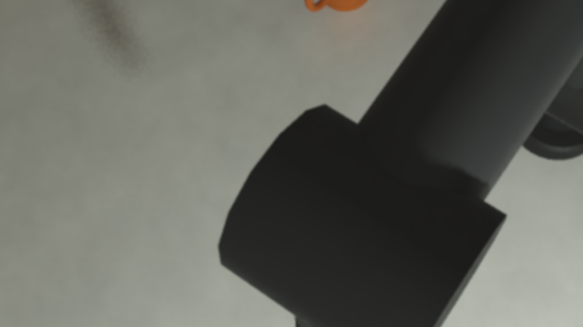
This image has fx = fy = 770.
> As seen in the photo, which lies farther from the camera: point 413,113 or point 411,26? Answer in a sentence.
The more distant is point 411,26.
> As seen in the photo, which lies farther from the camera: point 177,82 or point 372,188? Answer in a sentence.
The more distant is point 177,82.
> How far is point 275,174 from me, looking through this camera? Tell me briefly.
30.2cm or so.
> Judging from the image, how far is point 229,231 from point 372,188? Answer in a sentence.
The distance is about 6.0cm.
> I want to know how far point 237,252 is from the camera. Answer in a sentence.
It's about 31.4cm away.
> From this vantage point, how far off is point 229,231? Tell me briefly.
Estimated at 31.1cm.
> Find the real distance, not the image one, between point 177,82 and point 413,113. Tell me briefly.
roughly 67.8cm
